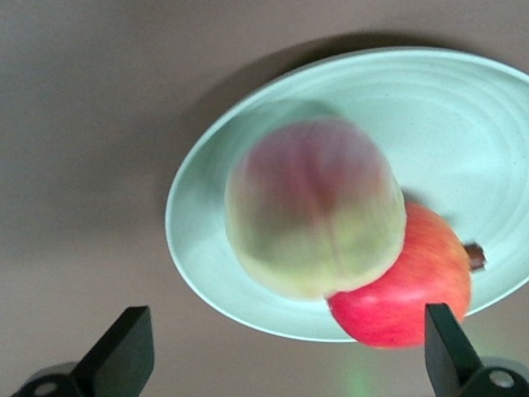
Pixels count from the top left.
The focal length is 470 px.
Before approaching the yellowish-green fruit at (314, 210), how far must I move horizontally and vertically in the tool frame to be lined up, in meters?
0.009 meters to the right / 0.031 meters up
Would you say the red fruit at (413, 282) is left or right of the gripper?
right
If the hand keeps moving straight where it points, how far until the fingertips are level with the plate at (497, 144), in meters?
0.087 meters
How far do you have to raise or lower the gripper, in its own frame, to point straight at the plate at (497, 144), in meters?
0.051 meters up
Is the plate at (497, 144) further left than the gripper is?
no
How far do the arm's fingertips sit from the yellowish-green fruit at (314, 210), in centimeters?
4.2 centimeters
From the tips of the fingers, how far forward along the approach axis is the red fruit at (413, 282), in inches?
2.2 inches
